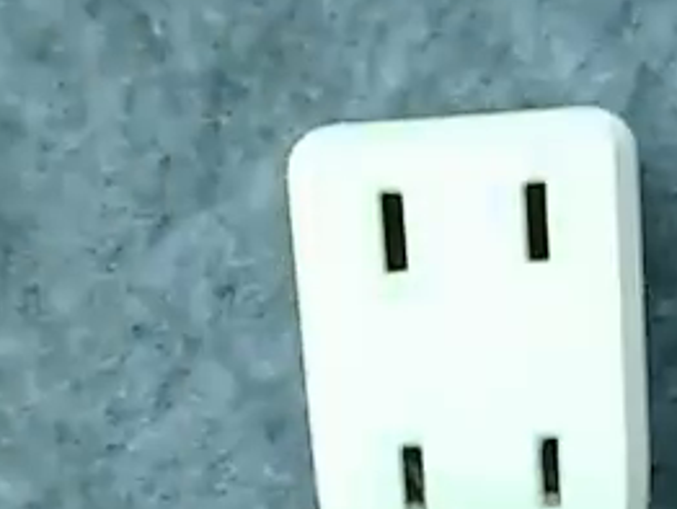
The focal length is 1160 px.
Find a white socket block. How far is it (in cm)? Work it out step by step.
Location: (466, 334)
Edge pixels: (308, 425), (646, 402)
Size in pixels = √((646 - 308)² + (425 - 402)²) = 339 px
Physical size ≈ 3.4 cm
Distance from the camera = focal length · physical size / size in pixels = 1160 · 3.4 / 339 = 11.6 cm
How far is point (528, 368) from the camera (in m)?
0.114
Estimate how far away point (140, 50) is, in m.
0.129
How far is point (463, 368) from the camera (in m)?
0.115
